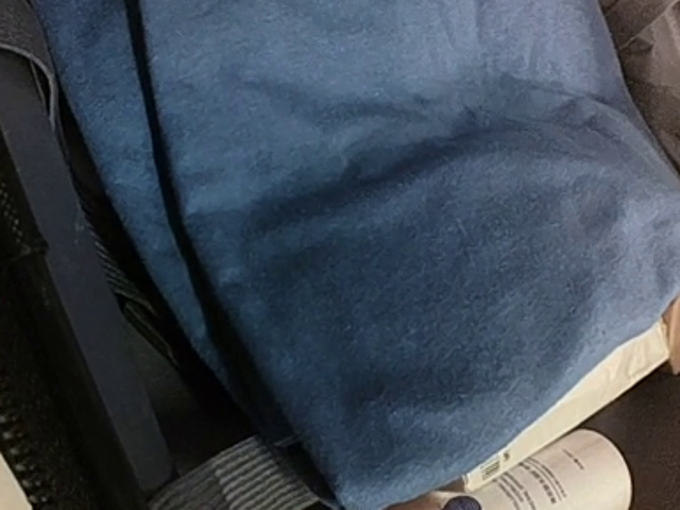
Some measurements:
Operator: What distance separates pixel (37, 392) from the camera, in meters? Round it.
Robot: Its depth is about 0.06 meters.
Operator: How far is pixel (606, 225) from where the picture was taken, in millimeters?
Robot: Pixel (606, 225) sits about 190 millimeters away.
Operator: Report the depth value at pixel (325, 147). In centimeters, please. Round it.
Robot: Pixel (325, 147) sits about 18 centimeters away.
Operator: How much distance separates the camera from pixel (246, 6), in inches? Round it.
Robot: Approximately 7 inches.
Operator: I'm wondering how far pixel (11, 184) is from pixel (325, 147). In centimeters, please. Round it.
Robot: About 12 centimeters apart.
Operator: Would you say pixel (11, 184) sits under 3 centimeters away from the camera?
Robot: no
